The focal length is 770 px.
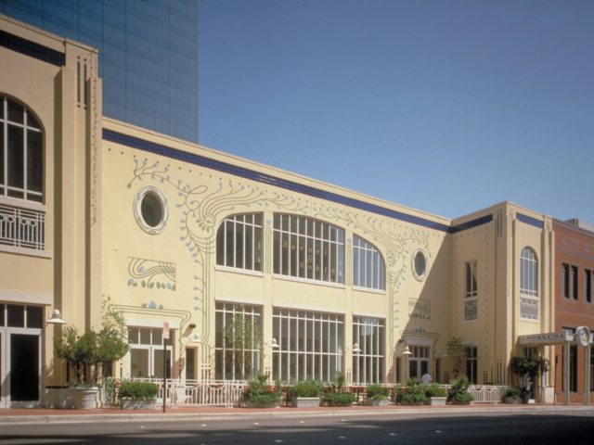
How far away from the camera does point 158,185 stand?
98.6 ft

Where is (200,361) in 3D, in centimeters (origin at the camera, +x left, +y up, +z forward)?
(388, -555, 3064)

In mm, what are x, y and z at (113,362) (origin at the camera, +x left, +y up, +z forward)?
(6351, -4840, 26562)

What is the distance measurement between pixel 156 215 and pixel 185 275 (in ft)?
8.76

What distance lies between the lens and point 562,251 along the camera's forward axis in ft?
154

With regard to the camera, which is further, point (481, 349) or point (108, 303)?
point (481, 349)

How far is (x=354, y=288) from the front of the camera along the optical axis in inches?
1528

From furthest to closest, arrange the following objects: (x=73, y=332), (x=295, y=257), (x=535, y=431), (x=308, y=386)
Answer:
(x=295, y=257)
(x=308, y=386)
(x=73, y=332)
(x=535, y=431)

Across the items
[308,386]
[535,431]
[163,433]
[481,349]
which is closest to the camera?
[163,433]

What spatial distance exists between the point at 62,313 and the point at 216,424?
6.87 metres

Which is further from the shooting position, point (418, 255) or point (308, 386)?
point (418, 255)

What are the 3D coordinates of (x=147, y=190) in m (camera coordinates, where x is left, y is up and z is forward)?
(5.79, 1.24, 29.59)

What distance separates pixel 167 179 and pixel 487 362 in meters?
21.8

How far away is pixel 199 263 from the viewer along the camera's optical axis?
31328 millimetres

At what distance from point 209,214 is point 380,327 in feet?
42.6

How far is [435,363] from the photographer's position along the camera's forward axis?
143 ft

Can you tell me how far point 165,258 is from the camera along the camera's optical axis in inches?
1184

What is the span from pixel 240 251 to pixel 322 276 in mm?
5591

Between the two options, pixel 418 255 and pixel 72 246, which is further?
pixel 418 255

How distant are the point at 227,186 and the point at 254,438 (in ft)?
58.0

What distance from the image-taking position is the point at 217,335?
3188 cm

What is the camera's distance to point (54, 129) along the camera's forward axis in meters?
25.4

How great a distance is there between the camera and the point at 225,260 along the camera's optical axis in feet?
107
